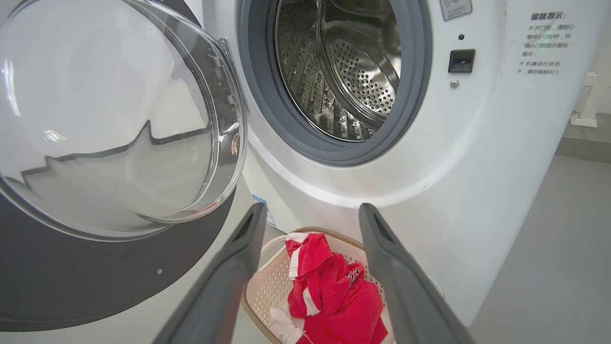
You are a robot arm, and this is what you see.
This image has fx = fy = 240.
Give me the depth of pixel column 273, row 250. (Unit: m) around 0.518 m
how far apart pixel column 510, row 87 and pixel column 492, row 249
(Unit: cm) around 21.3 cm
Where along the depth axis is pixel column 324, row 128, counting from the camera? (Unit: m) around 0.579 m
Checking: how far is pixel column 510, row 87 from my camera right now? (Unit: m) around 0.208 m
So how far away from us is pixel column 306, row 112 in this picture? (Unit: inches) around 21.8 in
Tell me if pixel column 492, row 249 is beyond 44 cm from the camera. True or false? false
